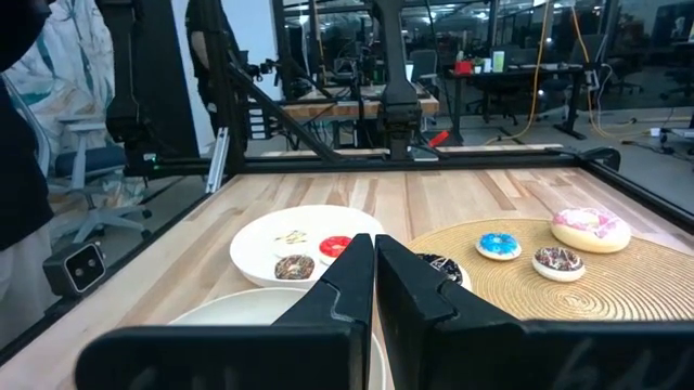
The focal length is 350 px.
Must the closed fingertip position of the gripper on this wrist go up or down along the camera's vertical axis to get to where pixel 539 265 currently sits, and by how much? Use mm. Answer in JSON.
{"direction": "down", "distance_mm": 58}

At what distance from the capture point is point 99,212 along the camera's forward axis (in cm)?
230.4

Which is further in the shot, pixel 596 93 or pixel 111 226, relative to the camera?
pixel 596 93

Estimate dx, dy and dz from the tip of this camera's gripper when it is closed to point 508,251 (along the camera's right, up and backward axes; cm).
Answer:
(17.8, -4.8, -30.1)

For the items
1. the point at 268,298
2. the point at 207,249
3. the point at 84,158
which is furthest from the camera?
the point at 84,158

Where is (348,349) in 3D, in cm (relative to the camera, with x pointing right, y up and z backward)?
(0.0, -1.4, -3.3)

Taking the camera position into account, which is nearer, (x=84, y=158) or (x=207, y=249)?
(x=207, y=249)

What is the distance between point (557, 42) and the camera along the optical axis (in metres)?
4.001

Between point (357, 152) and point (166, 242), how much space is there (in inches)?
19.00

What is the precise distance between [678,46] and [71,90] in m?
5.964

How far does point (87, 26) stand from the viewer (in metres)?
2.577

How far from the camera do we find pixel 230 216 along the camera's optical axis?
1.929 ft

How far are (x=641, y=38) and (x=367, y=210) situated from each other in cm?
510.7

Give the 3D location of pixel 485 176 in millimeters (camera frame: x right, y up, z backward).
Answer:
(276, 39, -701)

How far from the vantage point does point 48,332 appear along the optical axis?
0.344 meters

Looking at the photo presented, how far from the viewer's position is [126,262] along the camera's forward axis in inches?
18.12

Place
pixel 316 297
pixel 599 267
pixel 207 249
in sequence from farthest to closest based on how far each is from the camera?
pixel 207 249 > pixel 599 267 > pixel 316 297

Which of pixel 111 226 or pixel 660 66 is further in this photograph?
pixel 660 66

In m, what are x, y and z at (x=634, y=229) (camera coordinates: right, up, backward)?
(0.385, -0.045, -0.465)

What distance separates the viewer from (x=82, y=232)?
222.8cm

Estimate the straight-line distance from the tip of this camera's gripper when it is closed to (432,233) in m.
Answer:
0.395

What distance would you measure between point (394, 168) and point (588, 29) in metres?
4.553

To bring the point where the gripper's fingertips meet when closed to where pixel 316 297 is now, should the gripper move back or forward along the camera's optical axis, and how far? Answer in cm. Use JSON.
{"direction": "back", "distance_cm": 4.3}

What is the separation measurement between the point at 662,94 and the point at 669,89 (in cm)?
8.7

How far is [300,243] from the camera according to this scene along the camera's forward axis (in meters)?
0.446

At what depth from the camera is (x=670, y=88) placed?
409.9 centimetres

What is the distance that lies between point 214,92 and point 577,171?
0.756 meters
